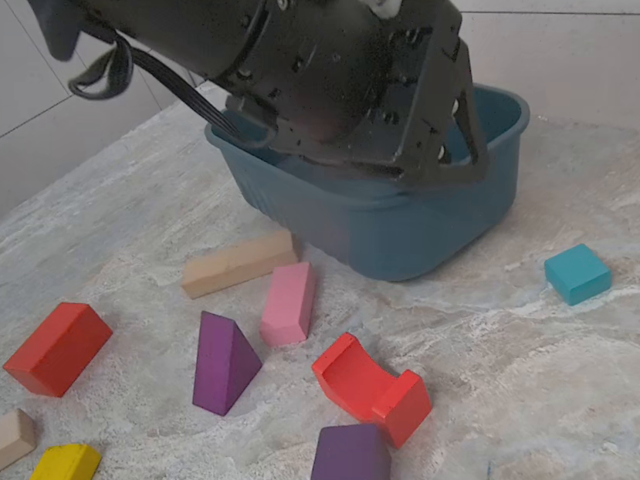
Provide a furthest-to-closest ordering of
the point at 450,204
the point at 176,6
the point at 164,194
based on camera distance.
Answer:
the point at 164,194
the point at 450,204
the point at 176,6

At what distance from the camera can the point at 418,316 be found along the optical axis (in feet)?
1.090

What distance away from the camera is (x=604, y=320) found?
274mm

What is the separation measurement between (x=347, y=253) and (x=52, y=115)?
59.6 cm

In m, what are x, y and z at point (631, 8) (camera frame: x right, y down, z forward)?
(0.237, -0.164, 0.381)

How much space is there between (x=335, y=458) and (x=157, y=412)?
0.516 ft

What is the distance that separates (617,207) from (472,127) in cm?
15.7

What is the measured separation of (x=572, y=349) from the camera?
10.57 inches

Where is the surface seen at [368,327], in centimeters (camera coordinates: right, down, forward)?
(3.3, 5.5, 34.1)

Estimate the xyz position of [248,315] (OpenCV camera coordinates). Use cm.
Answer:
(-4.9, 5.3, 39.5)

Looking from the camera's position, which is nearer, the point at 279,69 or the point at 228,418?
the point at 279,69

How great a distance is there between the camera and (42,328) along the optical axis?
0.418m

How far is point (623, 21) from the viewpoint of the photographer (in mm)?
389

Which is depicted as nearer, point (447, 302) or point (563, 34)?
point (447, 302)

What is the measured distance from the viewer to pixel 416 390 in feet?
0.853

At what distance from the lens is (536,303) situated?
30.4 centimetres

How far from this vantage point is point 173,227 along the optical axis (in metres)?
0.533

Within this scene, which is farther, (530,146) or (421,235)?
(530,146)

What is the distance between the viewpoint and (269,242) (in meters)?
0.430

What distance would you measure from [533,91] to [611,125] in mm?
78

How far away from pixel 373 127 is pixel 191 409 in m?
0.209

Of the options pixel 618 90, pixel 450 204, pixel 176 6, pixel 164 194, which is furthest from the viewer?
pixel 164 194

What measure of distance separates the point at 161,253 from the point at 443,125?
333 millimetres
